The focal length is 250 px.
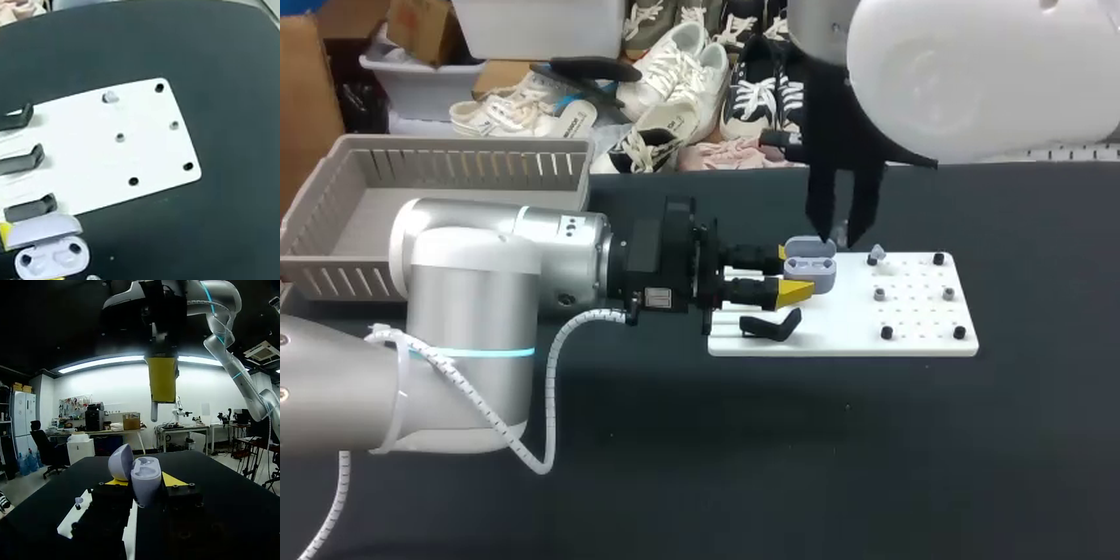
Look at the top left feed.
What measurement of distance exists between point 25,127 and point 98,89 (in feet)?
0.373

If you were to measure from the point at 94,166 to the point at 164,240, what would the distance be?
0.137m

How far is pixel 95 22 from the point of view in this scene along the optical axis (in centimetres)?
40.9

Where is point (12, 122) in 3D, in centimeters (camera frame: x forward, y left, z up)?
(29.6, 15.9, 2.8)

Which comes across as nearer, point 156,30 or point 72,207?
point 72,207

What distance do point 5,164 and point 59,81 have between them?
0.150 metres

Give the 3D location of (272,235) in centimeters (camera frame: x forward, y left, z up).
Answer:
(36.1, -22.6, -14.1)

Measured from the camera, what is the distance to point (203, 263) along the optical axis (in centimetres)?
32.3

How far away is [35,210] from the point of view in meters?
0.268

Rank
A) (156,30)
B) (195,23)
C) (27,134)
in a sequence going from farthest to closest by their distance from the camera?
(195,23)
(156,30)
(27,134)

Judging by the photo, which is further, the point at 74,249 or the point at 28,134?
the point at 28,134

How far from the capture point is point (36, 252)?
13.8 centimetres

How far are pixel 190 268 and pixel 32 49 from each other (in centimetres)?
40.9

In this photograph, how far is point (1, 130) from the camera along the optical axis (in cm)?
29.7

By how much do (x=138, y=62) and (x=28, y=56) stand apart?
0.172m

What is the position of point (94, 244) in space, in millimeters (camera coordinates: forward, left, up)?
(300, 56, -132)

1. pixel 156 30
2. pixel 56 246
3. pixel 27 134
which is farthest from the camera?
pixel 156 30

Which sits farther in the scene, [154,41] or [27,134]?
[154,41]

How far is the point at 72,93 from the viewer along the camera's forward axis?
35.6 cm

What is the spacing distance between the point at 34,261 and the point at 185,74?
1.171 ft

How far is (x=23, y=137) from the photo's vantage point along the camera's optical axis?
0.315 meters

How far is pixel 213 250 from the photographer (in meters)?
0.331

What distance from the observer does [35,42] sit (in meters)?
0.374
